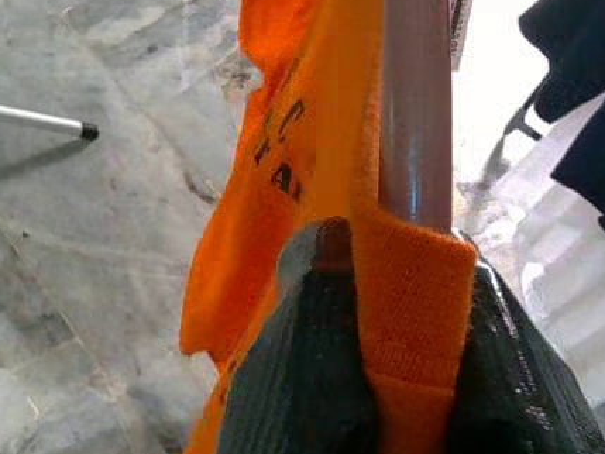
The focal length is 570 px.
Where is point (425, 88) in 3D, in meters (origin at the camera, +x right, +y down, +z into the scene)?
(0.016, -0.018, 0.073)

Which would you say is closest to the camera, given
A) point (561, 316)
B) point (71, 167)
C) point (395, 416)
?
point (395, 416)

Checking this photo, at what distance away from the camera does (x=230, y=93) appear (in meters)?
1.13

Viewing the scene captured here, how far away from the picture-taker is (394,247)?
0.06m

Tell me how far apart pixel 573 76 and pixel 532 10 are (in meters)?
0.14

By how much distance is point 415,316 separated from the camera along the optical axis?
5.9 cm

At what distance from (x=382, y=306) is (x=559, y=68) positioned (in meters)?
0.87

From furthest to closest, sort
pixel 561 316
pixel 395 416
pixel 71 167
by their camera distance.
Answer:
1. pixel 71 167
2. pixel 561 316
3. pixel 395 416

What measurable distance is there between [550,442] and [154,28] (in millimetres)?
1263

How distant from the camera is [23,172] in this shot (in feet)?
3.12

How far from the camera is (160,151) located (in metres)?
1.02

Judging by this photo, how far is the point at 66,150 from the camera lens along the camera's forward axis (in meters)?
0.99

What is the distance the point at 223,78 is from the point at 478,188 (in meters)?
0.55

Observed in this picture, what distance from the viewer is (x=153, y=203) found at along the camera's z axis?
960mm

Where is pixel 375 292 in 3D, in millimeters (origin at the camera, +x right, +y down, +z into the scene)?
(8, 7, 61)

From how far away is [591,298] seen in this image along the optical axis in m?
0.76

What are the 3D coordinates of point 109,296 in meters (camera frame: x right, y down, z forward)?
(-0.280, 0.102, 0.858)

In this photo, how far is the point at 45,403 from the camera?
30.06 inches

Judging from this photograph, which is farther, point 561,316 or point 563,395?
point 561,316

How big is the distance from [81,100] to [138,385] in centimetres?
53.9

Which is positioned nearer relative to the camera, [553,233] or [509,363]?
[509,363]

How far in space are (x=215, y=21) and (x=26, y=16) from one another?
36.1cm

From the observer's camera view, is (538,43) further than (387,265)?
Yes
